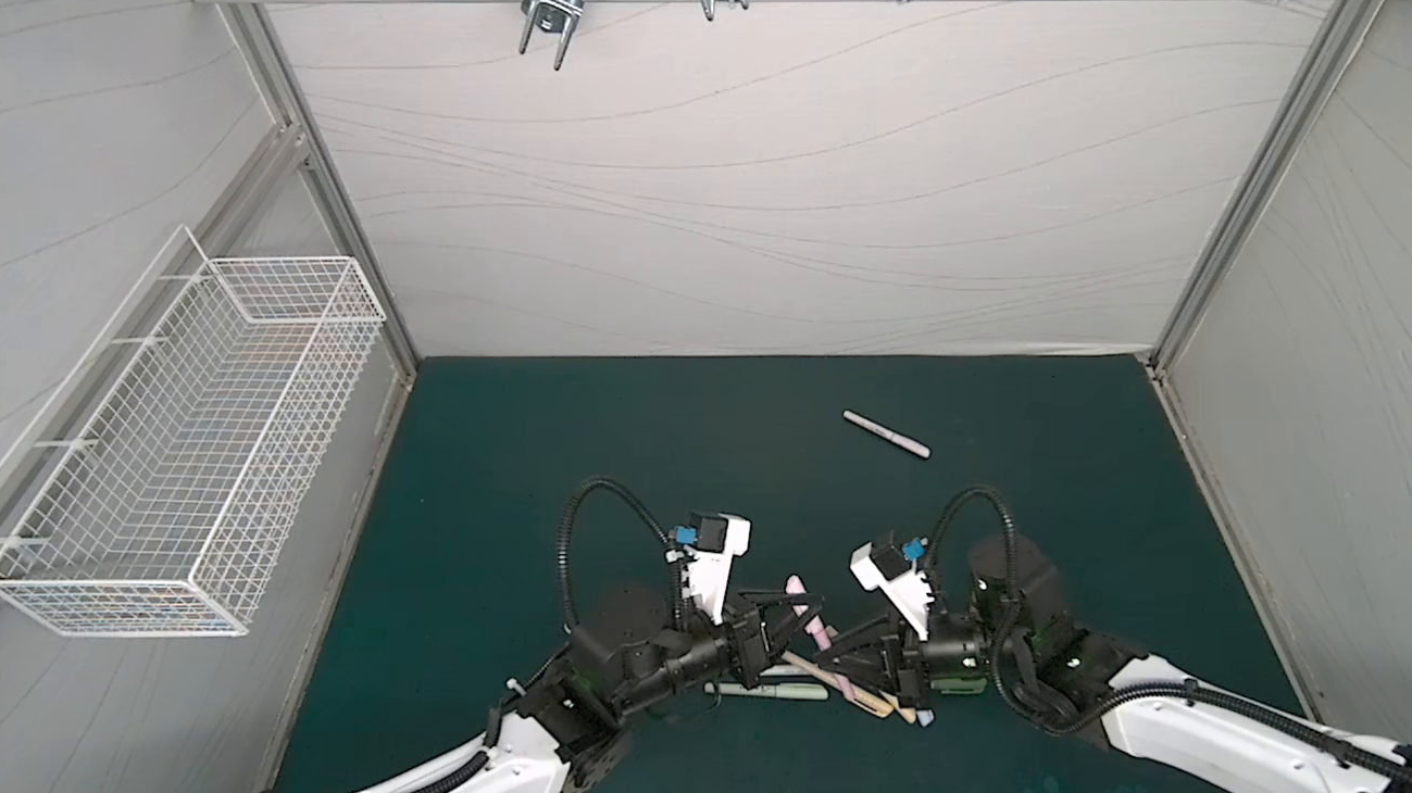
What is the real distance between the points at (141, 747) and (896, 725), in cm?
72.6
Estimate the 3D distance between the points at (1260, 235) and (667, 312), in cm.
82.2
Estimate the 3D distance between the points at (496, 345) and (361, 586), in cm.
41.3
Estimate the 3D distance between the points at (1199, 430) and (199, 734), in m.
1.337
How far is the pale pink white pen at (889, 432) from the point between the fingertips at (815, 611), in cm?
46.1
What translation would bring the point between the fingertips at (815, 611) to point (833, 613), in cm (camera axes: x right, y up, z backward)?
1.6, -0.1, 0.6
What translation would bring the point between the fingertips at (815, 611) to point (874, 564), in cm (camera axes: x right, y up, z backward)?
4.8, 5.1, 4.3
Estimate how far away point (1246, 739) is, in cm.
51.7
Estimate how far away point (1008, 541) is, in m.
0.599
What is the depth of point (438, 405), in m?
1.199
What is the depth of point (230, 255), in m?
0.787
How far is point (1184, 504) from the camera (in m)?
1.098
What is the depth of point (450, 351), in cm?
125.9
